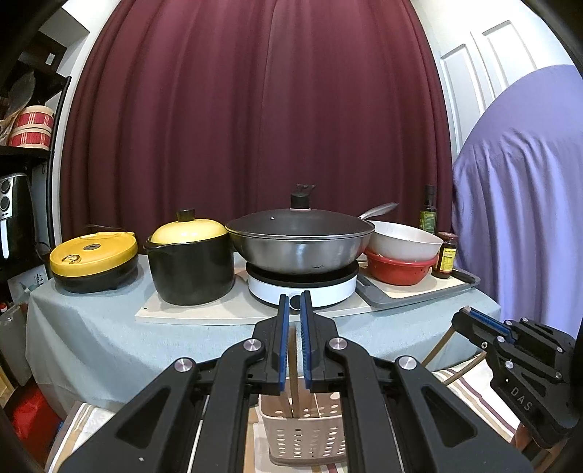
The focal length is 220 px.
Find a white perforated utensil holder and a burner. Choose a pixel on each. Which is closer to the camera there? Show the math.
White perforated utensil holder: pixel (304, 436), depth ~ 17.9 cm
Burner: pixel (331, 288), depth ~ 41.9 cm
Depths: 17.9 < 41.9
Closer to the camera: white perforated utensil holder
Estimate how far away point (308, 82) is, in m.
0.692
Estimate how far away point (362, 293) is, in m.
0.495
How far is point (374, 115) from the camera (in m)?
0.781
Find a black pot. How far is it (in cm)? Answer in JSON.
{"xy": [191, 273], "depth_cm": 43.2}
